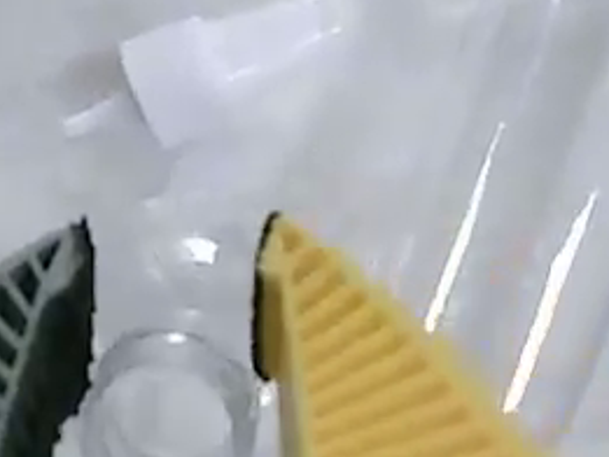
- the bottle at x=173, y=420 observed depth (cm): 21.9
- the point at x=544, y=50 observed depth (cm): 20.4
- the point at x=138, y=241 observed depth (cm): 20.9
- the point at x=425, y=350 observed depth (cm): 11.5
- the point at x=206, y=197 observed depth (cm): 20.7
